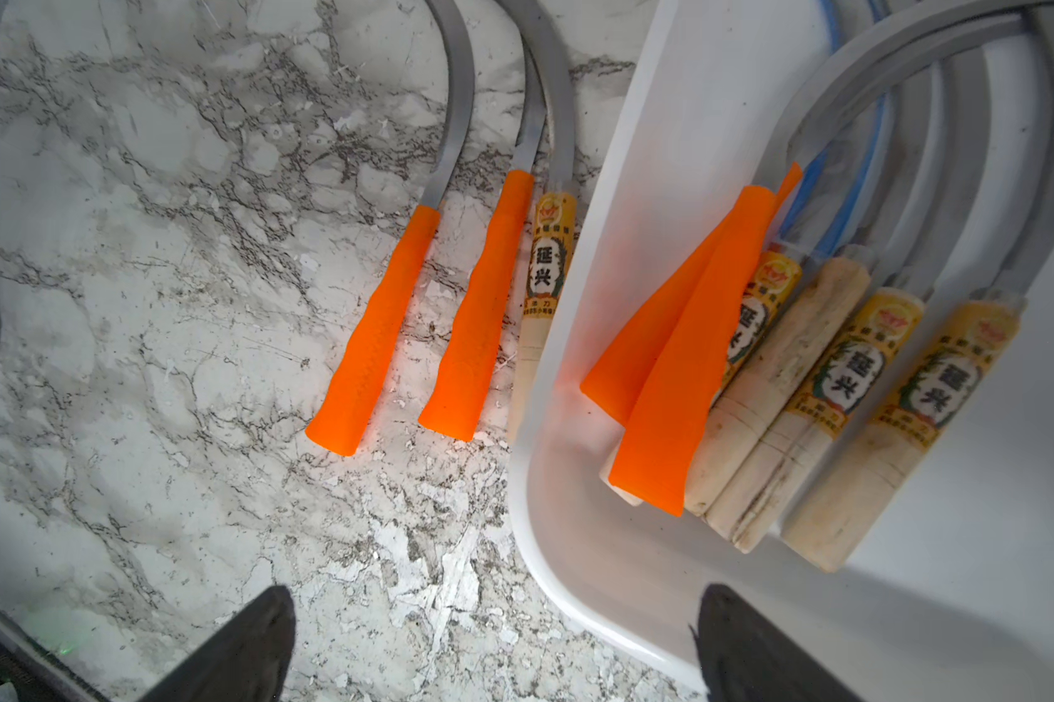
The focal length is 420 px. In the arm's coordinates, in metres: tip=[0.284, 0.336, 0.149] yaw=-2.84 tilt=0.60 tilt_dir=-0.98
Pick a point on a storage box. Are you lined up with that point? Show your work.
Storage box: at (539, 508)
Where the gripper would land, going straight down: (521, 533)
Error right in the image ≈ 0.007 m
Error up in the image ≈ 0.008 m
Image right, in the arm's axes = (cos(yaw), sin(yaw)) = (cos(-2.84), sin(-2.84)) = (-0.955, -0.297)
Image up, in the arm's axes = (-sin(yaw), cos(yaw)) = (0.297, -0.955)
Move = error right × image right + error up × image up = 0.007 × (-0.955, -0.297) + 0.008 × (0.297, -0.955) = (-0.004, -0.010) m
New position = tip + move = (0.284, 0.336) + (-0.004, -0.010) = (0.280, 0.326) m
Distance to move = √((-0.004)² + (-0.010)²) = 0.011 m
Lined up (within 0.02 m)? 0.011 < 0.02, so yes
